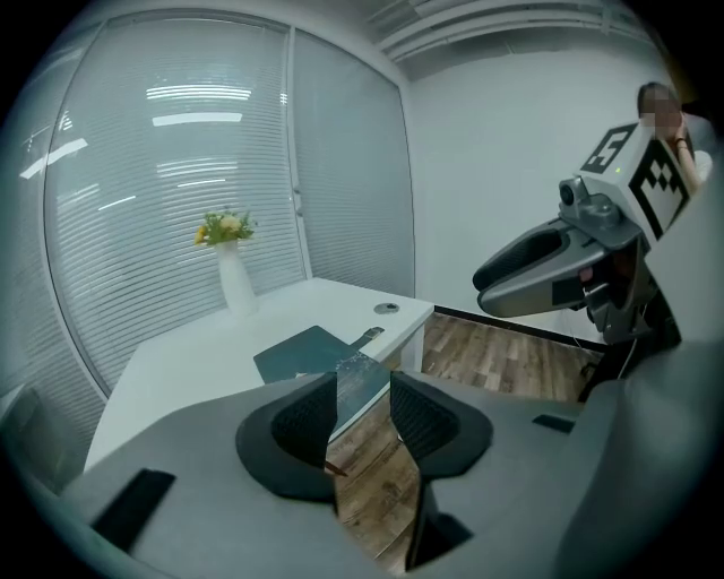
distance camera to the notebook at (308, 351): 10.7 inches
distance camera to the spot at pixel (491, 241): 46.2 inches
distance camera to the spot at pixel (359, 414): 6.5 inches
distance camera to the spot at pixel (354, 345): 11.8 inches
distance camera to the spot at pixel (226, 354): 11.3 inches
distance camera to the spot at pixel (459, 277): 56.0 inches
